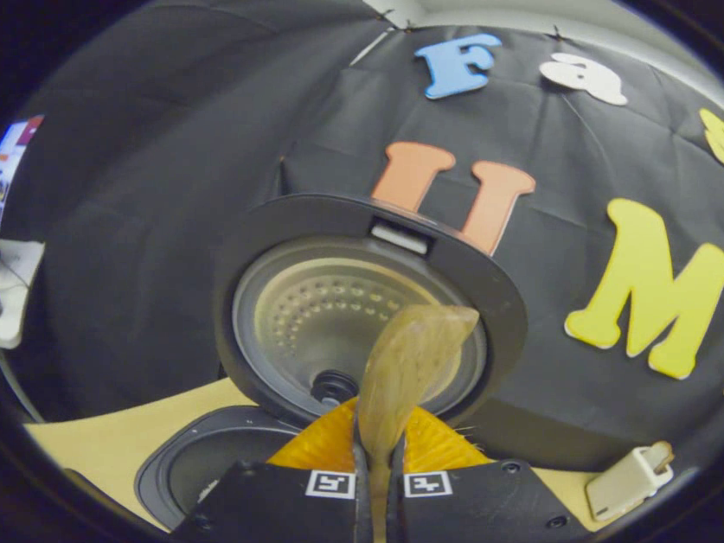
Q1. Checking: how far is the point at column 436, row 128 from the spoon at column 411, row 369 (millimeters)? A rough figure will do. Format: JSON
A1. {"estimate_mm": 652}

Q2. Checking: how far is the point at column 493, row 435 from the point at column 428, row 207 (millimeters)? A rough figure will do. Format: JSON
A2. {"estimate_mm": 529}

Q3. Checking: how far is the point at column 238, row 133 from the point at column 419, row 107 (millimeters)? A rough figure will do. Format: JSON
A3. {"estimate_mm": 441}

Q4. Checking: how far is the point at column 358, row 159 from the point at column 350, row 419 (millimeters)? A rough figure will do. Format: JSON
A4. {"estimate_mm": 632}

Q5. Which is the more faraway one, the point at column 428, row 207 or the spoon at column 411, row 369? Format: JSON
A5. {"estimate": "point at column 428, row 207"}

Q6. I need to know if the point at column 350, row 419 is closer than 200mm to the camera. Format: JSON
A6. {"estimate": true}

